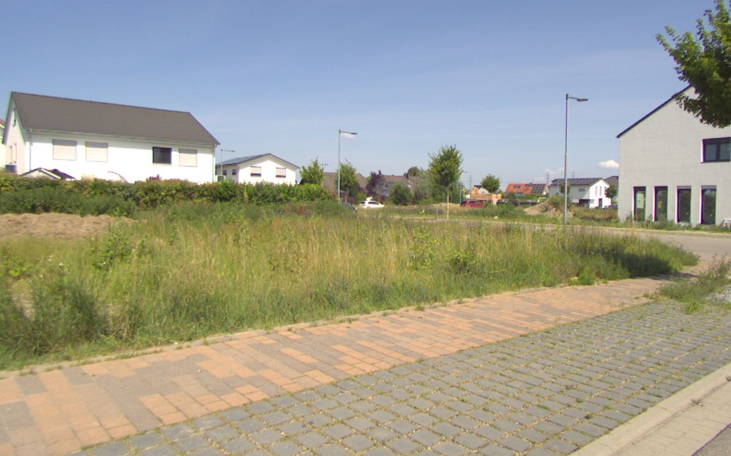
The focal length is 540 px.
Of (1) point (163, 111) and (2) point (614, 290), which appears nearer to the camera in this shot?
(2) point (614, 290)

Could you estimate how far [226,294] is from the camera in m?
6.46

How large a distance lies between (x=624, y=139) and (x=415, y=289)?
3421cm

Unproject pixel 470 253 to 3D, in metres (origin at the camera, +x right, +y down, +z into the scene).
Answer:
(1.84, 0.43, 9.47)

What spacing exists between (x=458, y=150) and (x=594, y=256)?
30245 mm

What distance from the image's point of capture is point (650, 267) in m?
12.1

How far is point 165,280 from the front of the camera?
6.32 metres

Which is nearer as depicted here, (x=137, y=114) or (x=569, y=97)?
(x=569, y=97)

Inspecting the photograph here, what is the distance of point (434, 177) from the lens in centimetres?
4142

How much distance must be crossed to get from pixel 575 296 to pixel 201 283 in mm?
5786

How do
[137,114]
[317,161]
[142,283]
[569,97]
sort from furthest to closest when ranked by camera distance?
[317,161] → [137,114] → [569,97] → [142,283]

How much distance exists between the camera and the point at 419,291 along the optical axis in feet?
26.2

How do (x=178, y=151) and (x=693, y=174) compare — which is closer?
(x=693, y=174)

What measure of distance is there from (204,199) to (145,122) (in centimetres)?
1607

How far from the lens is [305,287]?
7464 mm

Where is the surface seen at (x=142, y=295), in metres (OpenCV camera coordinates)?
(-2.34, 0.68, 5.62)

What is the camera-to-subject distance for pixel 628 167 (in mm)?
36759

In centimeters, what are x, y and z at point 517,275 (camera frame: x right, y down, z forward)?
(275, 82, 979)

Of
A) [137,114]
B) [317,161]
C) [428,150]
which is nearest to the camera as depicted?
[428,150]

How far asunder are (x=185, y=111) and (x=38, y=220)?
27719 millimetres

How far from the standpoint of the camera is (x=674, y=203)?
113 feet

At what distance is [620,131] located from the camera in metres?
36.8

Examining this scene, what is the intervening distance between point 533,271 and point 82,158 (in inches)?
1512
